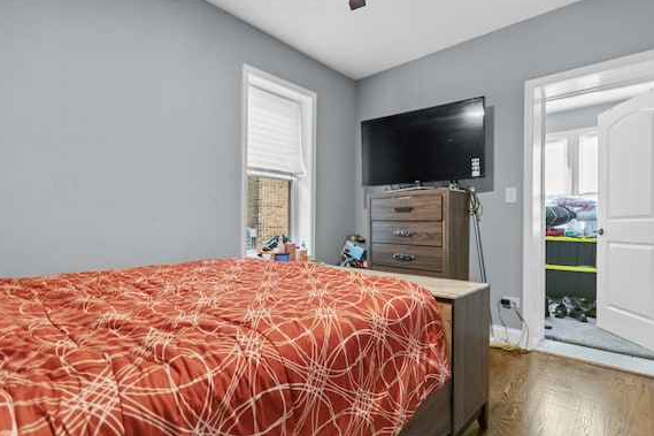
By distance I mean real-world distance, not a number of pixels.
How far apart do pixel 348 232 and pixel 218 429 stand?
3.26 m

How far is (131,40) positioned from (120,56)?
14 centimetres

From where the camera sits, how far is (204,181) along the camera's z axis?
8.43 ft

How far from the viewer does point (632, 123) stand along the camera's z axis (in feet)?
9.16

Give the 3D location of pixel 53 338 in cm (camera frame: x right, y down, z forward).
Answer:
(-59, 26, 76)

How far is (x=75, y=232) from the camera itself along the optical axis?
6.44 ft

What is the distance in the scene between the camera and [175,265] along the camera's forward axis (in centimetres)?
188

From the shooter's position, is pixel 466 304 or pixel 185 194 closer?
pixel 466 304

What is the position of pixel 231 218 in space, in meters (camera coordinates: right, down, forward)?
(-0.74, 0.00, 2.74)

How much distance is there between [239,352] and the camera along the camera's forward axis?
728 mm

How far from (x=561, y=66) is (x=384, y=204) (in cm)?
165

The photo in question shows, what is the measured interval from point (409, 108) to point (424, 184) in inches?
31.0

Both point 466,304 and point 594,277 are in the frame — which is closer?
point 466,304

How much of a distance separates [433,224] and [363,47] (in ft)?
5.74

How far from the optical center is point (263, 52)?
2.99m

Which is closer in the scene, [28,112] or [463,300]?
[463,300]

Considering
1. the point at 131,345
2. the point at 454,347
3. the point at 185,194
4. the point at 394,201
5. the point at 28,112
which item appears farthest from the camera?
the point at 394,201

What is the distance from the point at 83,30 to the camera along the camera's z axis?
200cm

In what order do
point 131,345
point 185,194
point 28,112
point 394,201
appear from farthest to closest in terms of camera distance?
point 394,201
point 185,194
point 28,112
point 131,345

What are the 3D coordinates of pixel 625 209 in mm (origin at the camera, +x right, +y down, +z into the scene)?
(2401, -63, 2838)

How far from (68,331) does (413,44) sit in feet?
10.7

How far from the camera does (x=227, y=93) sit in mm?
2714

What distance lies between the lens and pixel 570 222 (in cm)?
428
